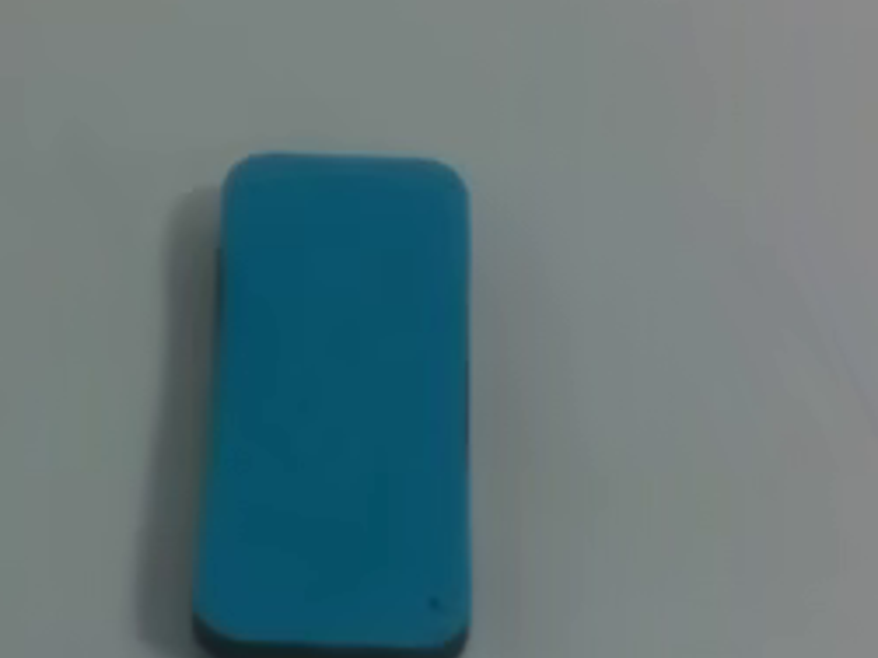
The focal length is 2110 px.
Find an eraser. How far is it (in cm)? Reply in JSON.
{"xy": [337, 421], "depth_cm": 37.3}
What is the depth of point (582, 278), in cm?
41.3
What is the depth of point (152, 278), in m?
0.410
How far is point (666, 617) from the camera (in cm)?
37.3
